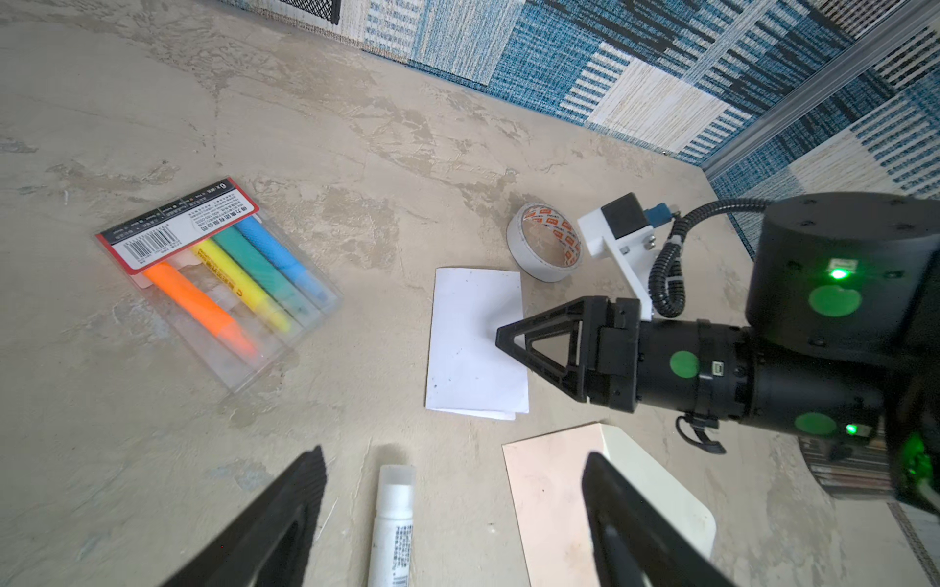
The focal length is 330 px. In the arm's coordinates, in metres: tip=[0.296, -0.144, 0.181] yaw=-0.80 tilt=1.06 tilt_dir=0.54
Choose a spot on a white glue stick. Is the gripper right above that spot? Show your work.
White glue stick: at (392, 534)
Going straight down, the gripper lands at: (356, 490)
Error right in the image ≈ 0.022 m
Error up in the image ≈ -0.022 m
Image right, in the arm's axes = (cos(yaw), sin(yaw)) = (cos(-0.80), sin(-0.80)) = (0.697, -0.717)
Image up, in the arm's axes = (-sin(yaw), cos(yaw)) = (0.717, 0.697)
Move = error right · image right + error up · image up = 0.022 · (0.697, -0.717) + (-0.022) · (0.717, 0.697) = (0.000, -0.031) m
New position = tip + move = (0.296, -0.144) + (0.000, -0.031) = (0.296, -0.175) m
Length of the move = √(0.000² + (-0.031)²) = 0.031 m
Lined up (within 0.02 m)? 0.031 ≥ 0.02, so no
